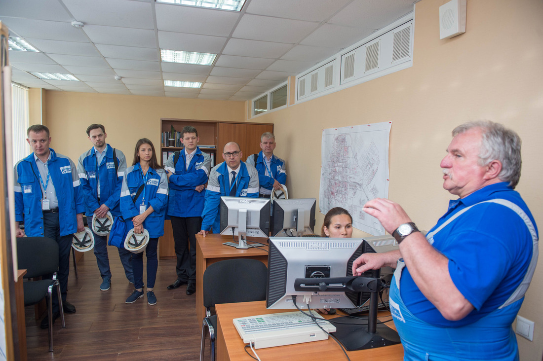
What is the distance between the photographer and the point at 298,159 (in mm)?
5152

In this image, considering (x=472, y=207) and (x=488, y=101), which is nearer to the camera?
(x=472, y=207)

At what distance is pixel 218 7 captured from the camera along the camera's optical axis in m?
2.84

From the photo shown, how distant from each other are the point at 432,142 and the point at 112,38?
346 centimetres

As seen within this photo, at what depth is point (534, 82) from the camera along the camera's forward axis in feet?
5.80

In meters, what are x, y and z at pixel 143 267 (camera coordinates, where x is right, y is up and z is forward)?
(-1.81, -1.23, 4.66)

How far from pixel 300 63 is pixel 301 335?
382cm

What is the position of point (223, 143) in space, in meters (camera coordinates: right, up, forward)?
(-0.88, 0.67, 6.02)

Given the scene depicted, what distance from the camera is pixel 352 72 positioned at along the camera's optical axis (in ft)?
12.0

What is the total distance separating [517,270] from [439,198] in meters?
1.48

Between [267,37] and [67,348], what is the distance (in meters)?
3.42

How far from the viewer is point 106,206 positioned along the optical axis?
11.8 feet

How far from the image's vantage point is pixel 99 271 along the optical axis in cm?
445

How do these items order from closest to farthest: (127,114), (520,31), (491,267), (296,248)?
(491,267) < (296,248) < (520,31) < (127,114)

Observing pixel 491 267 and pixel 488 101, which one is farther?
pixel 488 101

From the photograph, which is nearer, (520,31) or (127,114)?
(520,31)

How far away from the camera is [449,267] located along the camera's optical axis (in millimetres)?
945

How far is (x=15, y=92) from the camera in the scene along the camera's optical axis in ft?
21.5

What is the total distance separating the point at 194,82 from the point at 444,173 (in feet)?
18.8

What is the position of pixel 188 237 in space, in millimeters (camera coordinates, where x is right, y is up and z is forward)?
(-1049, -723, 4172)

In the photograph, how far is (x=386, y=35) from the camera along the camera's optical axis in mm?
3072

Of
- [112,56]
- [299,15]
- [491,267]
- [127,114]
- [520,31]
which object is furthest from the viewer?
[127,114]

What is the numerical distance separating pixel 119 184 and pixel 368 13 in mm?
3039
